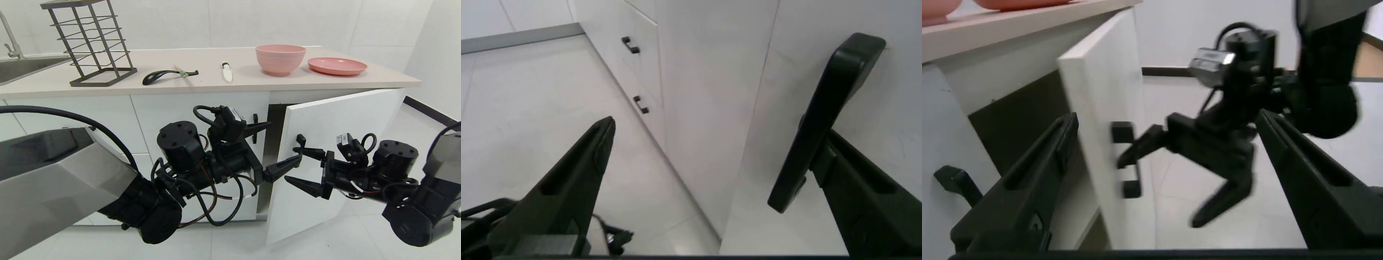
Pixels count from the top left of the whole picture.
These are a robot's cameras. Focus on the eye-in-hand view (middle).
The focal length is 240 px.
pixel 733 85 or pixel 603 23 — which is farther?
pixel 603 23

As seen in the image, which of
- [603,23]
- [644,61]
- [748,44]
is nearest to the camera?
[748,44]

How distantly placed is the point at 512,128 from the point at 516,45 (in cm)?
97.2

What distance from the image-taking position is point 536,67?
1466mm

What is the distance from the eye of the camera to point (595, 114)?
43.67 inches

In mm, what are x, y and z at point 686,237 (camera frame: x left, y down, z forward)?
(6, 315, 690)

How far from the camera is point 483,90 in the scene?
4.394 feet

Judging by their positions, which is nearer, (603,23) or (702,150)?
(702,150)

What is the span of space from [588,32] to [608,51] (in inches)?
20.42

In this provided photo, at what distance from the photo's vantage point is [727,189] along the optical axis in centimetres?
43.4

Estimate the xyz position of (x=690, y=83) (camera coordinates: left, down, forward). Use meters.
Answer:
(-0.003, -0.088, 0.433)

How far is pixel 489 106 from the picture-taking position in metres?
1.221

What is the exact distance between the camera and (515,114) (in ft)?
3.780

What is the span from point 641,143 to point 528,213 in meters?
0.911

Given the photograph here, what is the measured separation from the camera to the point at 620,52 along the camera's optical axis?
2.922 feet

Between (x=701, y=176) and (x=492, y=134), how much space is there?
1063 millimetres

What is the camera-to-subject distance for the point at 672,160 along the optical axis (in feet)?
2.383
